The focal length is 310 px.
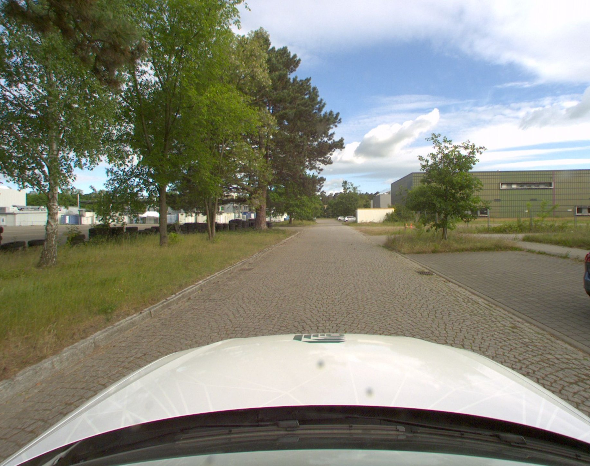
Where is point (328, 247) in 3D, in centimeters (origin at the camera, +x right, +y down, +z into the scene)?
(179, 72, 1639)

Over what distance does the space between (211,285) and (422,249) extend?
9353 mm

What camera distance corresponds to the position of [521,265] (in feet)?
30.3

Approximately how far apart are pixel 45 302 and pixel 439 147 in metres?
15.2

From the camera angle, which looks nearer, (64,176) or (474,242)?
(64,176)

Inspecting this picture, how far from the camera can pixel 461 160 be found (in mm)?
14281

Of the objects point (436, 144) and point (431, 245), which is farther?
point (436, 144)

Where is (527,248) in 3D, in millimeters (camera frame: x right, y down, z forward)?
(9912, 648, 12727)

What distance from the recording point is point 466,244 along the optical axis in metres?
13.4

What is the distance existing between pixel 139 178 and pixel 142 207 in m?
1.28

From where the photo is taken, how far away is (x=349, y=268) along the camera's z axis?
967 centimetres

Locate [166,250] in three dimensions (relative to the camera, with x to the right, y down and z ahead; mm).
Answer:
(-4788, 610, 12183)

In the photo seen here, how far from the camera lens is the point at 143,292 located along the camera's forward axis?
6194 millimetres

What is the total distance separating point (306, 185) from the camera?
100 ft

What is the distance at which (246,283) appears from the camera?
801cm

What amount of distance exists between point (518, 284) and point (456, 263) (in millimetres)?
3325

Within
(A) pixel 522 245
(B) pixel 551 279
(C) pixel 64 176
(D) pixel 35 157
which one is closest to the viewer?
(B) pixel 551 279

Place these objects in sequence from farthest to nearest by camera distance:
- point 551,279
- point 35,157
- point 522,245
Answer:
point 522,245 > point 35,157 > point 551,279

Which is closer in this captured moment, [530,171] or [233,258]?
[233,258]

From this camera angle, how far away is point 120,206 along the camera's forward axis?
50.9 feet

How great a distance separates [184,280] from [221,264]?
2.49 m

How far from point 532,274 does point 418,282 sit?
3.25m

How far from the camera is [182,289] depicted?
7.04 meters
